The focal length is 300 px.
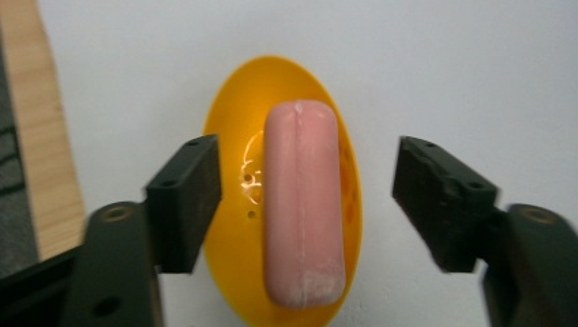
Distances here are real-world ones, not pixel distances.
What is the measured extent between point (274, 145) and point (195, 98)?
0.345 feet

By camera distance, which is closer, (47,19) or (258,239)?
(258,239)

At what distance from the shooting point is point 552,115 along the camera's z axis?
210 mm

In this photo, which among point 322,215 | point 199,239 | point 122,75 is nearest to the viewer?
point 199,239

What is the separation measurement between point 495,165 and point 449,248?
0.16 metres

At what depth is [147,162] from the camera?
0.617 feet

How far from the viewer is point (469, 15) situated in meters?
0.23

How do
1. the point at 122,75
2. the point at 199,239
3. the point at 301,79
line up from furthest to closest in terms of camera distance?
the point at 122,75 → the point at 301,79 → the point at 199,239

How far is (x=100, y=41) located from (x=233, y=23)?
9.5 centimetres

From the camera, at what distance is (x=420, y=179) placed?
0.294ft

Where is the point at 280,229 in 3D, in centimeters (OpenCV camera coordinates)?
(-0.3, 2.5, 11.2)

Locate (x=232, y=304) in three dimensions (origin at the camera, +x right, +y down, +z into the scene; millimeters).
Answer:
(-22, 57, 119)

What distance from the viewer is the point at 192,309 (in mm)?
168

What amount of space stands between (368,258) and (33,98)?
0.25 meters

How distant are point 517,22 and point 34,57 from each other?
36.2 centimetres

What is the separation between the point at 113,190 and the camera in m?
0.18

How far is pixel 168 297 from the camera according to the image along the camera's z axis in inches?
6.64

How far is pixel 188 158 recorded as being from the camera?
8.7cm

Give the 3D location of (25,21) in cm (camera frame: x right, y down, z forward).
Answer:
(-19.0, -10.3, 21.3)

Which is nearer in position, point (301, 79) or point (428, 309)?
point (301, 79)

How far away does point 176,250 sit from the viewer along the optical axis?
7.8cm

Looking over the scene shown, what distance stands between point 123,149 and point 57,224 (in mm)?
63

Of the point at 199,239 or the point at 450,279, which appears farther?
the point at 450,279
